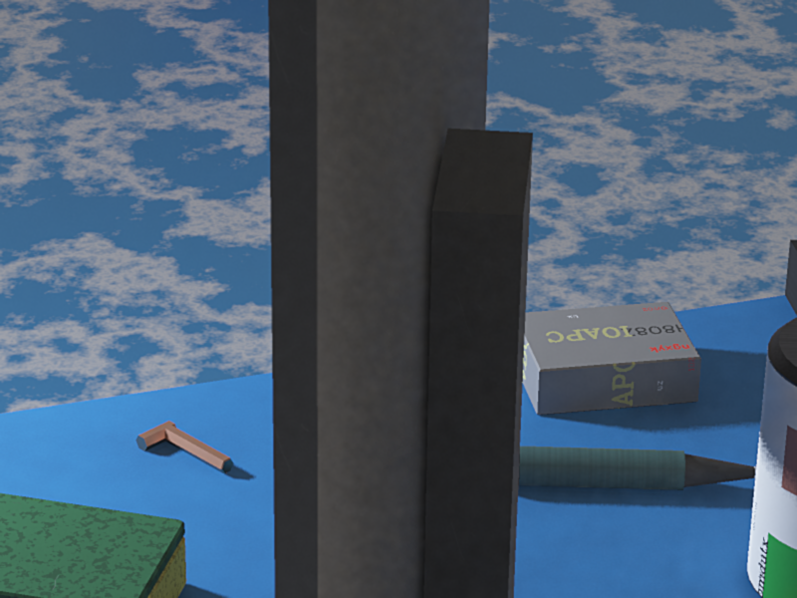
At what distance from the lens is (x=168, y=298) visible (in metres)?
2.588

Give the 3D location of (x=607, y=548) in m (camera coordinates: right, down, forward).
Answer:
(0.086, 0.103, 1.072)

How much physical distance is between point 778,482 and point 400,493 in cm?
36.2

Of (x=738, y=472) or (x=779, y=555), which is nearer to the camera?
(x=779, y=555)

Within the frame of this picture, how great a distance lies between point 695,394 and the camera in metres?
1.175

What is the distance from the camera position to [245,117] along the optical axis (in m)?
2.978

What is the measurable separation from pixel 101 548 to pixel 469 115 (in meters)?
0.239

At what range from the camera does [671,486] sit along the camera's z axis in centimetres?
110.5

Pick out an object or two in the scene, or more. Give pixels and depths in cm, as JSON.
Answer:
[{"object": "marker", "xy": [624, 468], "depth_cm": 110.2}, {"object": "box", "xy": [609, 359], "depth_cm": 116.3}]

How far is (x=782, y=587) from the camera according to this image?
1.021m

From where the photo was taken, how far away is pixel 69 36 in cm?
318.3

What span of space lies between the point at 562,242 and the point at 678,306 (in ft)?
0.574

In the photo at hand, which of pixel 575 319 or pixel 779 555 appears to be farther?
pixel 575 319

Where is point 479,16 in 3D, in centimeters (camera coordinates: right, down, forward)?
(2.9, -10.2, 93.6)

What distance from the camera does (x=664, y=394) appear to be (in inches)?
46.13

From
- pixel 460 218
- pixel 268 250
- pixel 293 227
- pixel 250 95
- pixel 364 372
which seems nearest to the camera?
pixel 293 227

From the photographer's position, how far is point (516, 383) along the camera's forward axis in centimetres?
73.6

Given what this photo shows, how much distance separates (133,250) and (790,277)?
4.902 ft
